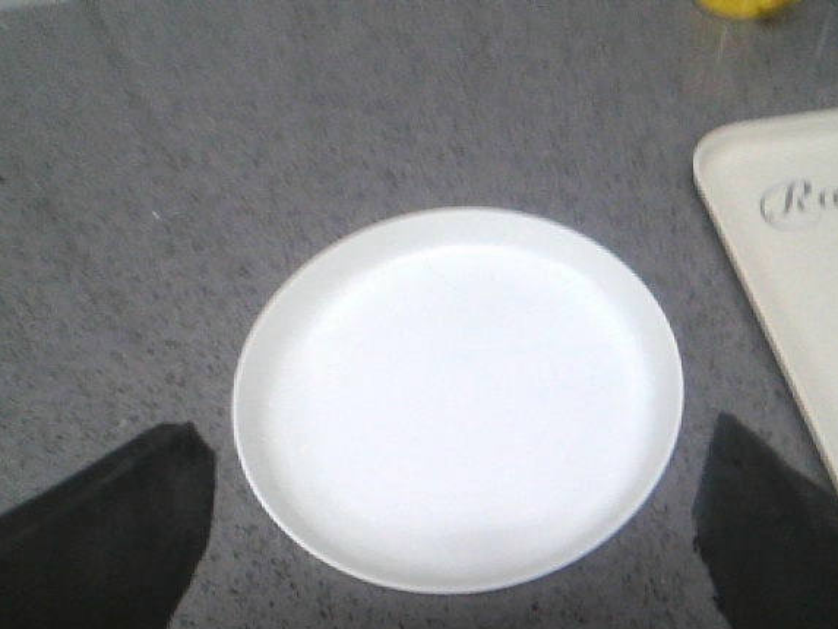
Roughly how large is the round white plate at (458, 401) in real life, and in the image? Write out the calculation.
Real size ~ 18.5 cm
Opposite edges: (234, 416), (682, 384)
Apparent size = sqrt((682 - 234)**2 + (416 - 384)**2) = 449 px
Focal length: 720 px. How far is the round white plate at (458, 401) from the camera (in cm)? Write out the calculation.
Distance = focal length * real size / apparent size = 720 * 18.5 / 449 = 29.7 cm
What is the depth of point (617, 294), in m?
0.329
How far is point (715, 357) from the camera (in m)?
0.321
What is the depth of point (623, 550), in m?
0.274
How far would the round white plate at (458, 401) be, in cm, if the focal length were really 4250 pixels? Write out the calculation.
Distance = focal length * real size / apparent size = 4250 * 18.5 / 449 = 175.1 cm
